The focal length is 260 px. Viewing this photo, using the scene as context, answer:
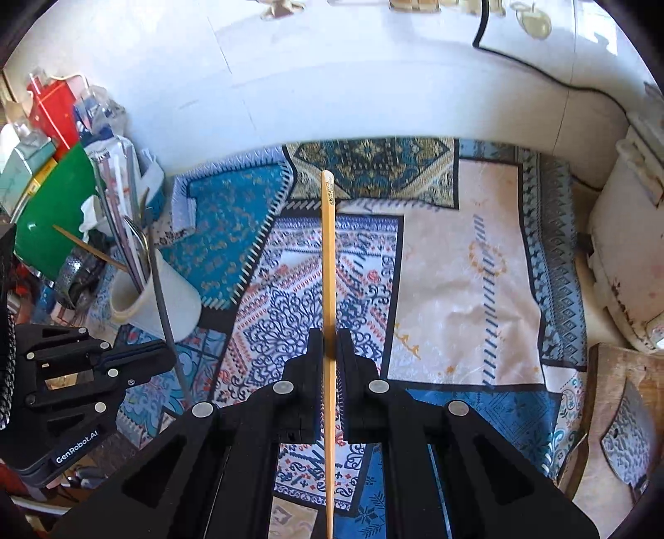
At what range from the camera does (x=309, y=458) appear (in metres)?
0.190

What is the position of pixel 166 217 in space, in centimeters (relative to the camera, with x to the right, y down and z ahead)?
(-30.2, -10.8, 41.5)

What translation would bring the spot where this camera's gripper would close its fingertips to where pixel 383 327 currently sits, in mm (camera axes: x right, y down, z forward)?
(56, 15, 109)

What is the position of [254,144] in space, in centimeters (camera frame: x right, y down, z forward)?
(-11.4, -21.1, 36.6)

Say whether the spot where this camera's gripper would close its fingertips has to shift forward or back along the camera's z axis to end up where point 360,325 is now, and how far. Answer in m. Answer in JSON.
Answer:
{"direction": "forward", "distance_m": 0.116}

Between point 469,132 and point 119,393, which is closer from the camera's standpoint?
point 119,393

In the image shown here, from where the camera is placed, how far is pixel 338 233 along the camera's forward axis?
31.5 cm

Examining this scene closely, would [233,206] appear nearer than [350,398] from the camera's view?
No

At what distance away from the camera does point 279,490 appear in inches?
6.90

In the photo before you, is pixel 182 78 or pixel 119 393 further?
pixel 182 78

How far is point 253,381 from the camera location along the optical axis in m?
0.240

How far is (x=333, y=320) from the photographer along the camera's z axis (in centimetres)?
12.5

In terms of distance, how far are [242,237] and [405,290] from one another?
0.230m

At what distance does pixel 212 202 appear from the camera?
41.7 cm

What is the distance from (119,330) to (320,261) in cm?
35.3

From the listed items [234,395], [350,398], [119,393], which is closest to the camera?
[350,398]

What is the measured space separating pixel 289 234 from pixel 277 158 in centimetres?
13.3

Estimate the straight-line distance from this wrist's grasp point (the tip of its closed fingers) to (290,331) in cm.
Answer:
13.9

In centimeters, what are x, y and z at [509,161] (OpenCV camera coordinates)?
(25.1, -15.3, 25.5)

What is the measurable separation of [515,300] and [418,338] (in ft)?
0.386

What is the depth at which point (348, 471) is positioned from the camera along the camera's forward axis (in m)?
0.177

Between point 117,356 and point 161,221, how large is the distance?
38.3 cm

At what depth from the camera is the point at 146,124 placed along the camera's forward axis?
0.341 m

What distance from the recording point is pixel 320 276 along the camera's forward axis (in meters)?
0.288

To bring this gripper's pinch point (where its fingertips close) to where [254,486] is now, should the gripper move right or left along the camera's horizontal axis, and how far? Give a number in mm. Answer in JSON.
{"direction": "left", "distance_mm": 17}

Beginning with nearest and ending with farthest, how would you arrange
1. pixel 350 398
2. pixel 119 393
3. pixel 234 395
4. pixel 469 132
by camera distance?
pixel 350 398
pixel 119 393
pixel 234 395
pixel 469 132

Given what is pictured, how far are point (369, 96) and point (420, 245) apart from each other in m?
0.197
